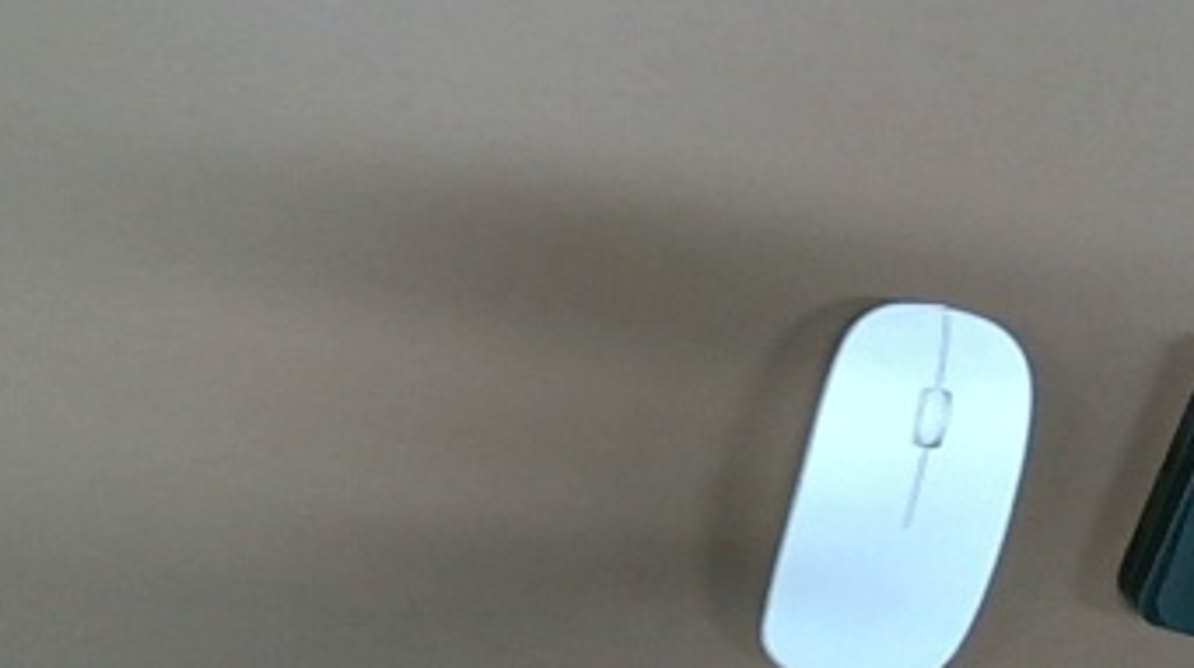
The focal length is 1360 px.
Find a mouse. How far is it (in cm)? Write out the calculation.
Position in the image: (901, 494)
Opposite edges: (800, 471), (1006, 527)
Apparent size = √((1006 - 800)² + (527 - 471)²) = 213 px
True size ≈ 6.1 cm
Distance from the camera = focal length · true size / apparent size = 1360 · 6.1 / 213 = 38.9 cm
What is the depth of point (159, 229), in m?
0.34
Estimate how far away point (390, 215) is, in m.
0.35
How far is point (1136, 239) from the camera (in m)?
0.37
